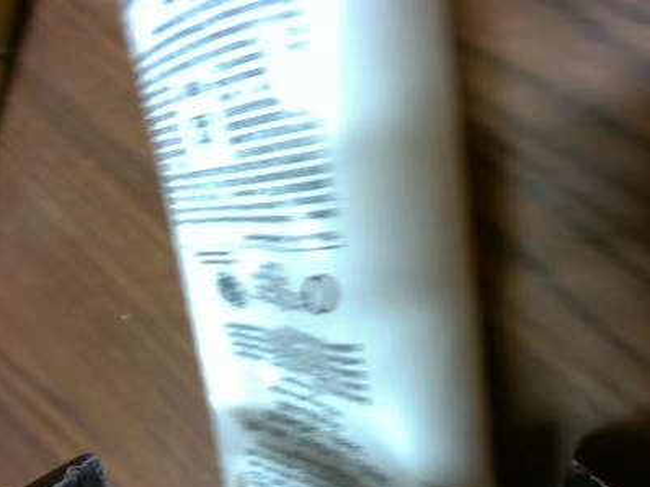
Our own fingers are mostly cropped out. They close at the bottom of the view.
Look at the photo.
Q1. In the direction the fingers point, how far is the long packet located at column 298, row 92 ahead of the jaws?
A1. 0.016 metres

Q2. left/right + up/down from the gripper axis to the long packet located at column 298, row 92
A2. left by 0.005 metres, up by 0.065 metres

